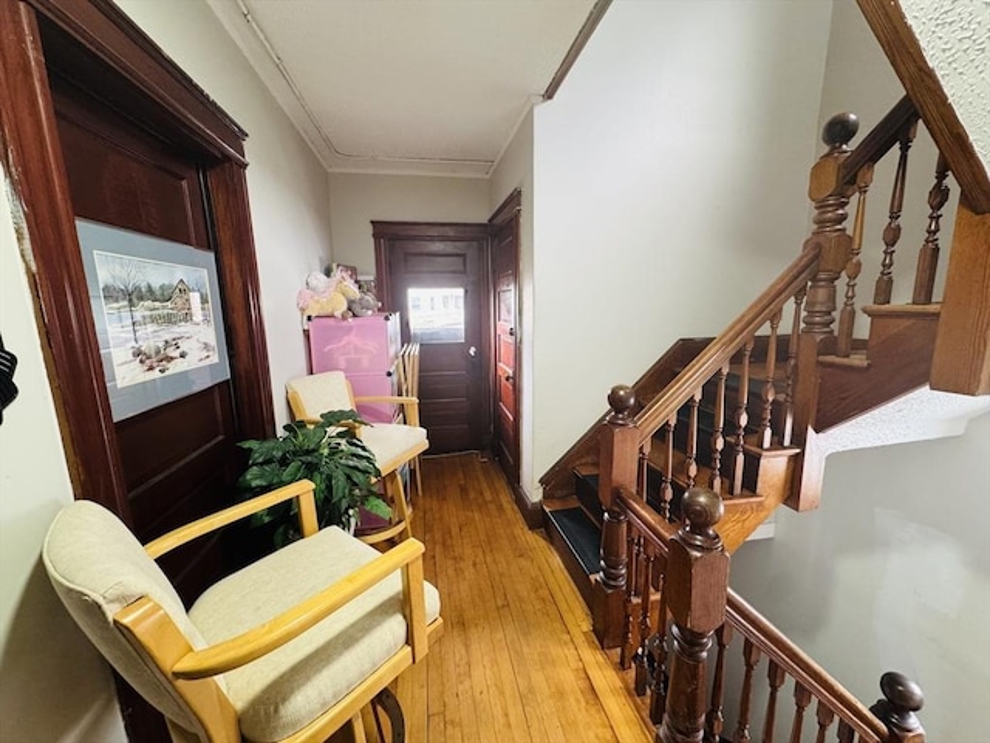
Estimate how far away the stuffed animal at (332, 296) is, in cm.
231.6
